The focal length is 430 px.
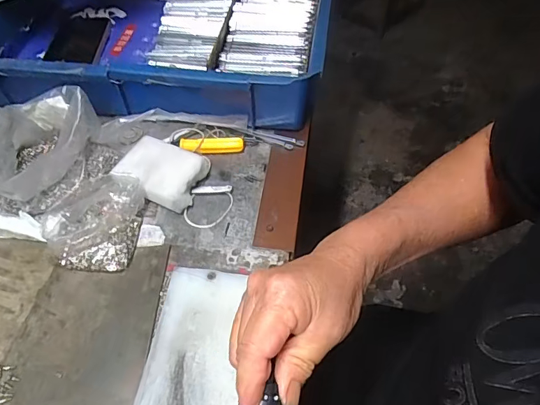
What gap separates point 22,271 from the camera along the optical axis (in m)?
0.376

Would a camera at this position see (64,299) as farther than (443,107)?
No

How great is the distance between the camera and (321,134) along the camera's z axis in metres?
1.355

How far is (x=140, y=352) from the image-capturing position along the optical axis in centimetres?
33.1

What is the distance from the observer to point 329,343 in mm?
248

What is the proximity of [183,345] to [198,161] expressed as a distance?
0.181m

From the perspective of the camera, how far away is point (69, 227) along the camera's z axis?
365 mm

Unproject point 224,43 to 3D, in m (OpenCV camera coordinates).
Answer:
(-0.051, -0.179, 0.480)

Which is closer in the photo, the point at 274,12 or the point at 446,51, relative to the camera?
the point at 274,12

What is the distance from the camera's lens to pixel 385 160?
51.56 inches

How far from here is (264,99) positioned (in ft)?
1.515

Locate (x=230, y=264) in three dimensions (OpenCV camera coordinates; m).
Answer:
(-0.036, 0.056, 0.382)

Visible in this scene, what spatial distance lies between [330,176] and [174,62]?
0.759 meters

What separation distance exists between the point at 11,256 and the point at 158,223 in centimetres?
13.4

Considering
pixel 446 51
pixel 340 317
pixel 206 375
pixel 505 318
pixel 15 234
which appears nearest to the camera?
pixel 505 318

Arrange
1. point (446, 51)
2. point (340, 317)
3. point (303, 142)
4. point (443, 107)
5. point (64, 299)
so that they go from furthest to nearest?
point (446, 51) → point (443, 107) → point (303, 142) → point (64, 299) → point (340, 317)

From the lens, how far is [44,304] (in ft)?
1.174

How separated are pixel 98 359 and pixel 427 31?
151.4 centimetres

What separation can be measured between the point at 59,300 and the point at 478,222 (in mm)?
347

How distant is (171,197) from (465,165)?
25.5 cm

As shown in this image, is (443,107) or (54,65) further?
(443,107)

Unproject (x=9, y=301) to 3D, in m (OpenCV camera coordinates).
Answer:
(-0.223, 0.085, 0.359)

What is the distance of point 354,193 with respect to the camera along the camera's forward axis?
1.245m
